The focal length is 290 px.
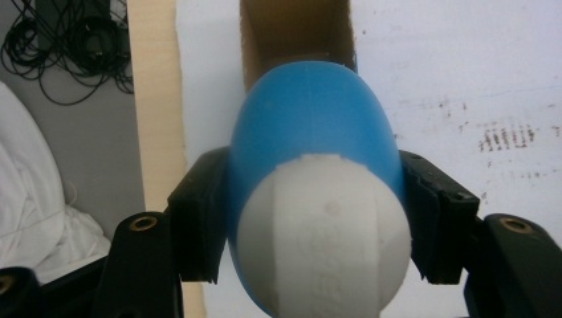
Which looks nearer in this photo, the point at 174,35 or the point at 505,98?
the point at 505,98

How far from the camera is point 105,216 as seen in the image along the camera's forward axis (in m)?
1.17

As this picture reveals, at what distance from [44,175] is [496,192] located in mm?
1462

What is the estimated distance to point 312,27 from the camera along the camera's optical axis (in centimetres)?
34.0

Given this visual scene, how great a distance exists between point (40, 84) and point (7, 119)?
19.0cm

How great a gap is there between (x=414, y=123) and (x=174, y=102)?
14.17 inches

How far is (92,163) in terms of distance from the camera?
118.1 cm

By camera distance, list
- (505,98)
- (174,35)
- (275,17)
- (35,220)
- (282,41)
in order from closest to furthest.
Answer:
1. (275,17)
2. (282,41)
3. (505,98)
4. (174,35)
5. (35,220)

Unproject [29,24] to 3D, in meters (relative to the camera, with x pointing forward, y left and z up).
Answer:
(1.195, 1.050, 0.563)

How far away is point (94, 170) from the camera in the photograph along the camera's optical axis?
1179 millimetres

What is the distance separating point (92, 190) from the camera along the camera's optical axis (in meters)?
1.18

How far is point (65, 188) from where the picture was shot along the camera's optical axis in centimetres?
118.3

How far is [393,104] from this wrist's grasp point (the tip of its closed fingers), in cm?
33.9

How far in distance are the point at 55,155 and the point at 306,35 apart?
1.29m

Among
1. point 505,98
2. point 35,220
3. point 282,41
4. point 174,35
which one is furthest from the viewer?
point 35,220

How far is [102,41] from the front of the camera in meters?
1.16

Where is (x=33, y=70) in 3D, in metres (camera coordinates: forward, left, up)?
(1.212, 1.051, 0.376)

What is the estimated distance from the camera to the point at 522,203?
1.276 feet

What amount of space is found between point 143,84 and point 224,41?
148mm

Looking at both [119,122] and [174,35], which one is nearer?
[174,35]

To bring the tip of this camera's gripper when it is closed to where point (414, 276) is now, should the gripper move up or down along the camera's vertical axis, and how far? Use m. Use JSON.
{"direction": "down", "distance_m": 0.156}

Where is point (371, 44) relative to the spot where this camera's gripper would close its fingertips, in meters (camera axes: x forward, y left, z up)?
(0.297, -0.120, 0.172)

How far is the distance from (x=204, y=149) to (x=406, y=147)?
0.29 m

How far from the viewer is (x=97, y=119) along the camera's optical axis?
46.74 inches

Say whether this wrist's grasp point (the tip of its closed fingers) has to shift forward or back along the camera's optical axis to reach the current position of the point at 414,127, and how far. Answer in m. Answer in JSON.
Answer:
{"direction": "forward", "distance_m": 0.289}

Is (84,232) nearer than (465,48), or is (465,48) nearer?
(465,48)

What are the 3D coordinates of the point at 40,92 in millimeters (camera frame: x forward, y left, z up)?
(1210, 1022, 285)
